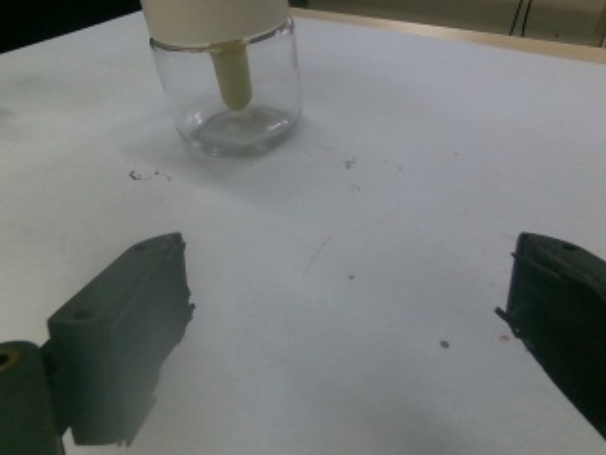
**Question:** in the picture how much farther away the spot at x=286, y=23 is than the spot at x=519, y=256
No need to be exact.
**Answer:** 5 inches

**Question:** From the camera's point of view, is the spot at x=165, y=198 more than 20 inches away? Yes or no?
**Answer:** no

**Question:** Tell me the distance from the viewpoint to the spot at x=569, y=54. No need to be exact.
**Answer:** 15 inches

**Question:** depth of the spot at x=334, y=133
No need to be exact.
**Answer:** 11 inches

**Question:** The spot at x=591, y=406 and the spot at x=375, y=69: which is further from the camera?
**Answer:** the spot at x=375, y=69

